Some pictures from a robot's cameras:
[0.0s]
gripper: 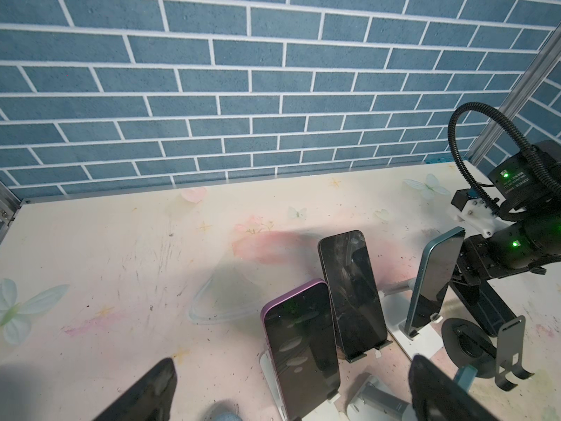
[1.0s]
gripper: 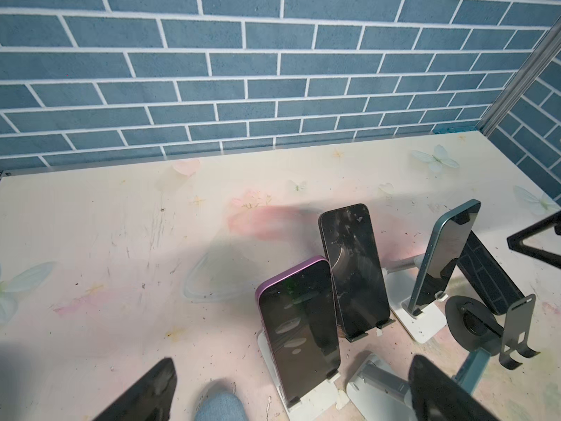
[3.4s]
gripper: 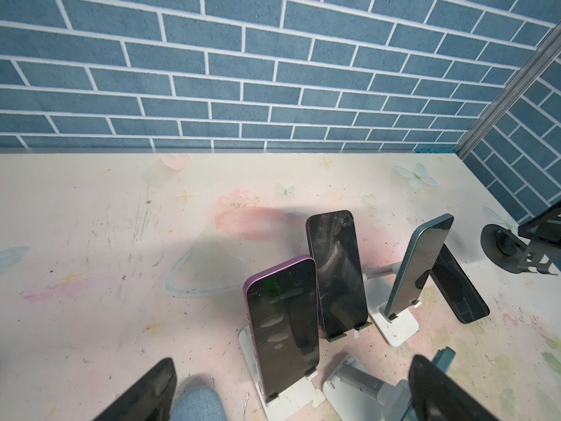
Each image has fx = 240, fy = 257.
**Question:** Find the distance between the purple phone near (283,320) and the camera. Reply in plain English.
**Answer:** Roughly 0.217 metres.

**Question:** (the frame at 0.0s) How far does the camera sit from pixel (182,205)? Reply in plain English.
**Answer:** The depth is 0.514 metres.

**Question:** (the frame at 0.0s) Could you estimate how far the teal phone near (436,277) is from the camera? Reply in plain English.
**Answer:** The camera is 0.287 metres from the teal phone near (436,277).

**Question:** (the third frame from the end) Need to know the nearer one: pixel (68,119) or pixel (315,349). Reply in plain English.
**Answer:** Pixel (315,349) is in front.

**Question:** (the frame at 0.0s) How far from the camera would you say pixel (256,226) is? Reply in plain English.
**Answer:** Somewhere near 0.490 metres.

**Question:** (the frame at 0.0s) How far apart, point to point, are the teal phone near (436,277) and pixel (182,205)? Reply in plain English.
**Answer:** Roughly 0.474 metres.

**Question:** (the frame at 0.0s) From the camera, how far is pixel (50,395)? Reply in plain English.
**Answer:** Looks like 0.288 metres.

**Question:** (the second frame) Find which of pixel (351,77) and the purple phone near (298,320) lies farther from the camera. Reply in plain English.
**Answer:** My answer is pixel (351,77).

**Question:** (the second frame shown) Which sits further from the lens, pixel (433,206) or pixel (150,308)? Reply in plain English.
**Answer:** Pixel (433,206), by depth.

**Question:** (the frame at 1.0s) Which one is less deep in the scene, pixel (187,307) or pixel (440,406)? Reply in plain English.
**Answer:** The closer one is pixel (440,406).

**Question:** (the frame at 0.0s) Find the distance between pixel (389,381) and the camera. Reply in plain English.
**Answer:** 0.314 metres, roughly.

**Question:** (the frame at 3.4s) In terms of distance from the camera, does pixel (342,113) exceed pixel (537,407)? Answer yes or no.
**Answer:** yes

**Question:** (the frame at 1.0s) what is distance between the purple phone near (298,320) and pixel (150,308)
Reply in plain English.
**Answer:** Approximately 0.241 metres.

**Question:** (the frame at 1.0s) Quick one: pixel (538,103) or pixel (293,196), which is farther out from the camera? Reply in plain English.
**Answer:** pixel (538,103)

